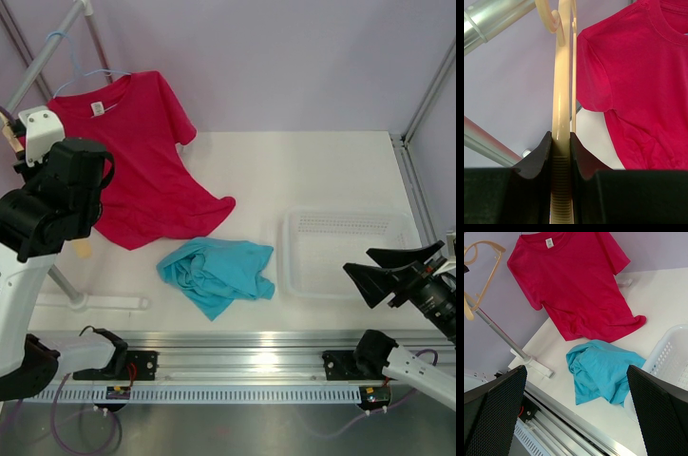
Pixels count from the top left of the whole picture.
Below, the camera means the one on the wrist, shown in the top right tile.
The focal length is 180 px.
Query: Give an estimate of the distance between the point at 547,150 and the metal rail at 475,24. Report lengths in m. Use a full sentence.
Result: A straight line from the point at 547,150 to the metal rail at 475,24 would be 0.082 m long.
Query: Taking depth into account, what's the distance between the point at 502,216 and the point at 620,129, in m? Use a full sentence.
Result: distance from the point at 502,216 to the point at 620,129 is roughly 0.495 m
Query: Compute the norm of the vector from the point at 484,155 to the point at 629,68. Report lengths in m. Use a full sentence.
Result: The Euclidean distance from the point at 484,155 to the point at 629,68 measures 0.316 m.
